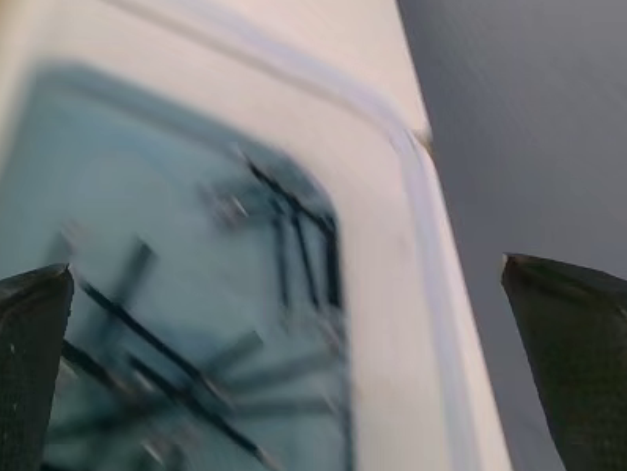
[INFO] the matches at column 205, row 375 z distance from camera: 0.181 meters
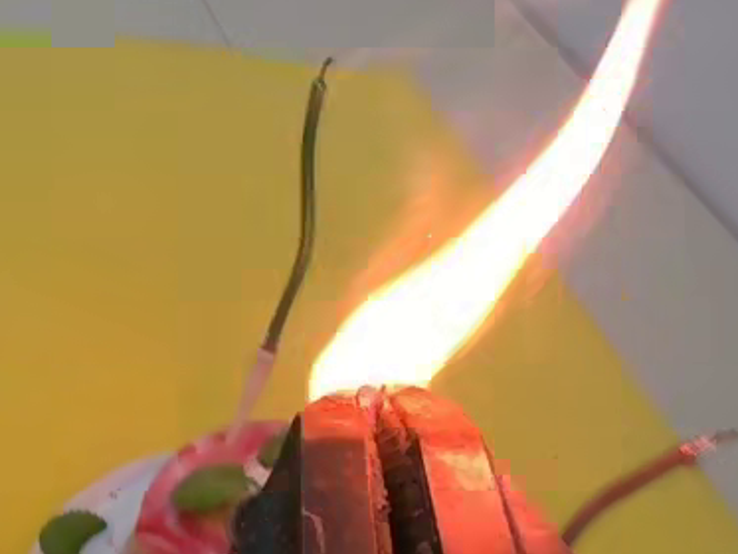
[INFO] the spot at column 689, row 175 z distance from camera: 0.691 meters
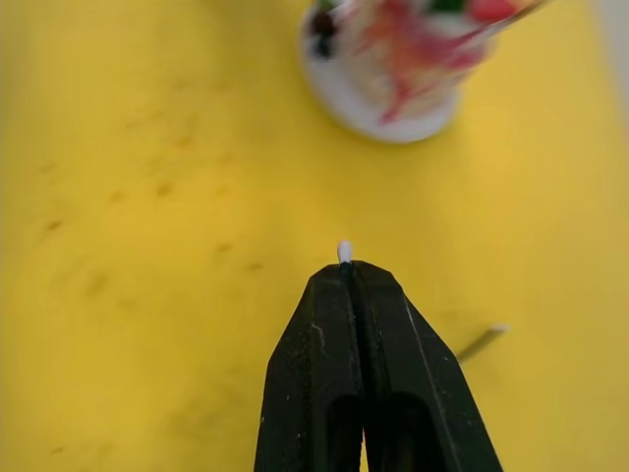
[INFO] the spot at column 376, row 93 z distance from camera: 0.234 meters
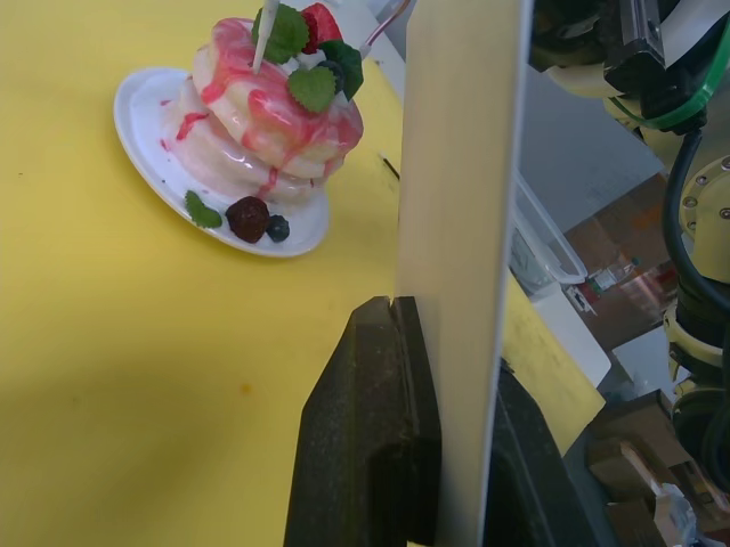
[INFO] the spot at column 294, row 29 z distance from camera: 0.185 meters
